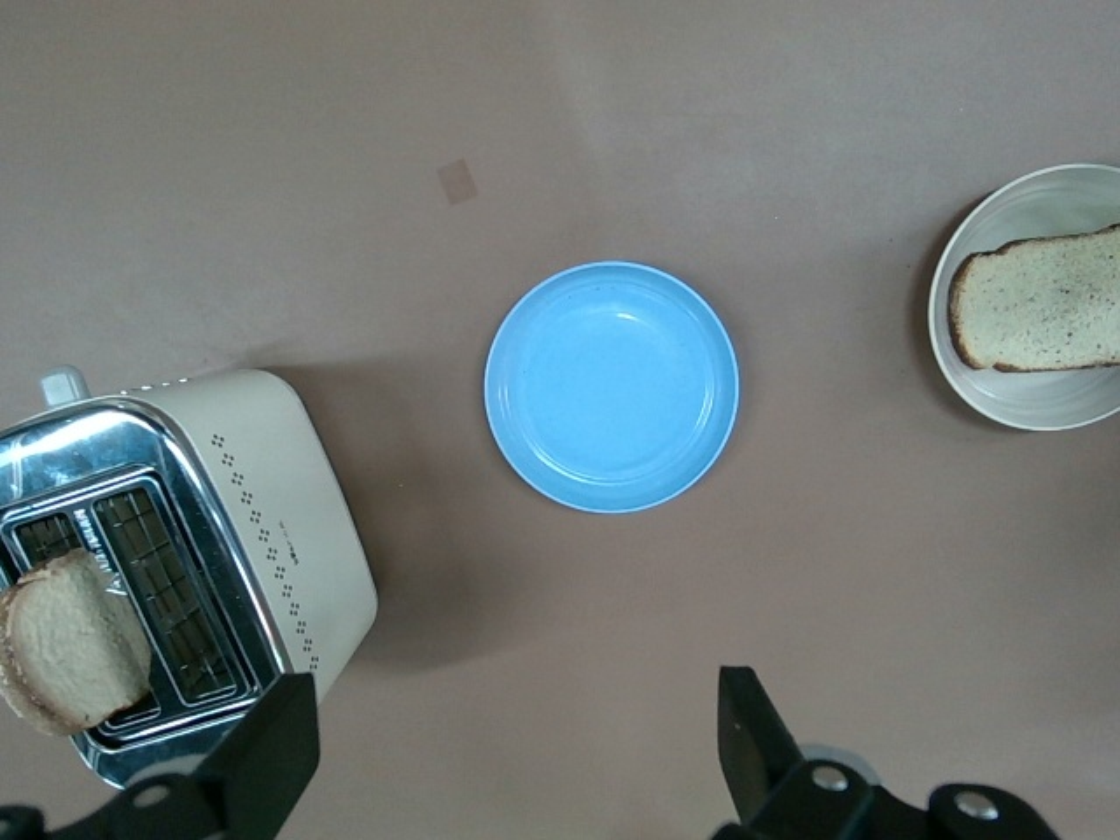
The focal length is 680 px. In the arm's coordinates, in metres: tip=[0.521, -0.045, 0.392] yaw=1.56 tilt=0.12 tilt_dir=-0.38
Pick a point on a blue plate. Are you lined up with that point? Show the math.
Blue plate: at (613, 375)
Going straight down, the gripper lands at: (574, 406)
Gap right in the image ≈ 0.032 m
Gap up in the image ≈ 0.025 m
Image right, in the arm's axes = (cos(yaw), sin(yaw)) = (cos(1.56), sin(1.56)) = (0.011, 1.000)
Image up, in the arm's axes = (-sin(yaw), cos(yaw)) = (-1.000, 0.011)
Move = gap right × image right + gap up × image up = 0.032 × (0.011, 1.000) + 0.025 × (-1.000, 0.011) = (-0.025, 0.032) m
Target = tip + move = (0.521, -0.045) + (-0.025, 0.032) = (0.496, -0.013) m
Distance to move = √((-0.025)² + 0.032²) = 0.041 m
Lined up (within 0.02 m)? 0.041 ≥ 0.02, so no
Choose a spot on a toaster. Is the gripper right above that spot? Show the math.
Toaster: at (196, 485)
Going straight down, the gripper lands at: (574, 406)
Gap right in the image ≈ -0.214 m
Gap up in the image ≈ -0.013 m
Image right, in the arm's axes = (cos(yaw), sin(yaw)) = (cos(1.56), sin(1.56)) = (0.011, 1.000)
Image up, in the arm's axes = (-sin(yaw), cos(yaw)) = (-1.000, 0.011)
Move = gap right × image right + gap up × image up = -0.214 × (0.011, 1.000) + (-0.013) × (-1.000, 0.011) = (0.011, -0.214) m
Target = tip + move = (0.521, -0.045) + (0.011, -0.214) = (0.532, -0.259) m
Distance to move = √(0.011² + (-0.214)²) = 0.214 m
Lined up (within 0.02 m)? 0.214 ≥ 0.02, so no
